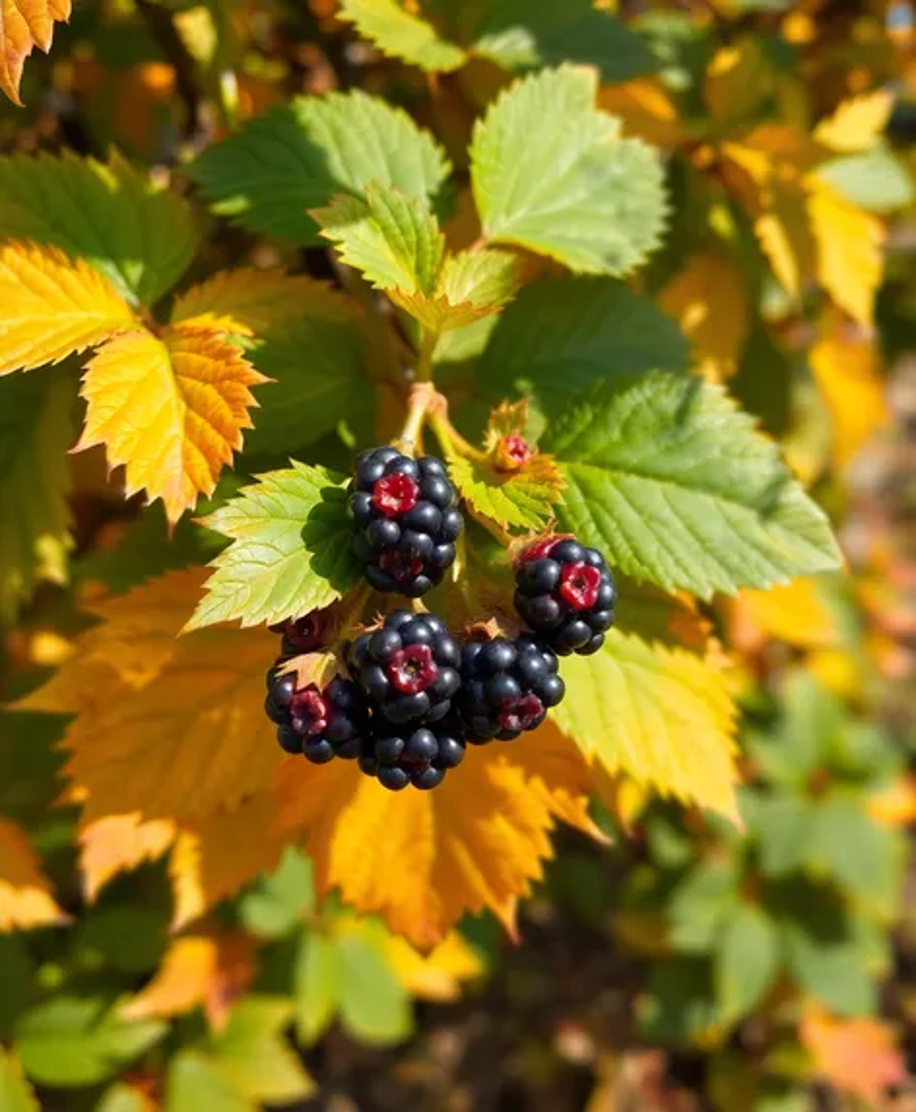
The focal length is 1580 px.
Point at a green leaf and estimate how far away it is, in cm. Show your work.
Location: (684, 488)
Opposite edges: (556, 422), (831, 569)
Size in the image = √((831 − 556)² + (569 − 422)²) = 312 px
True size ≈ 5.4 cm
Depth = focal length × true size / size in the image = 1580 × 5.4 / 312 = 27.3 cm
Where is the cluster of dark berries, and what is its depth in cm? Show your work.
Location: (418, 651)
Opposite edges: (313, 759), (554, 538)
Size in the image = √((554 − 313)² + (759 − 538)²) = 327 px
True size ≈ 4.9 cm
Depth = focal length × true size / size in the image = 1580 × 4.9 / 327 = 23.7 cm
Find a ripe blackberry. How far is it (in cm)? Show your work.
Location: (404, 521)
Opposite edges: (392, 449), (414, 596)
Size in the image = √((414 − 392)² + (596 − 449)²) = 149 px
True size ≈ 2.2 cm
Depth = focal length × true size / size in the image = 1580 × 2.2 / 149 = 23.3 cm
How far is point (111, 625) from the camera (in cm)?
28.4
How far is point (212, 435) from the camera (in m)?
0.25
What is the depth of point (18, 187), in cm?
28.5
